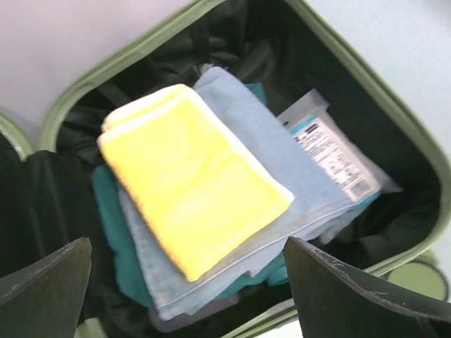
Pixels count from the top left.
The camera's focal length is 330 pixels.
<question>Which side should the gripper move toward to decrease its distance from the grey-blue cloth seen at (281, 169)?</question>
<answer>right</answer>
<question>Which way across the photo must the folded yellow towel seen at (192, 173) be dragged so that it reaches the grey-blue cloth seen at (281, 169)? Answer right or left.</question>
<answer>right</answer>
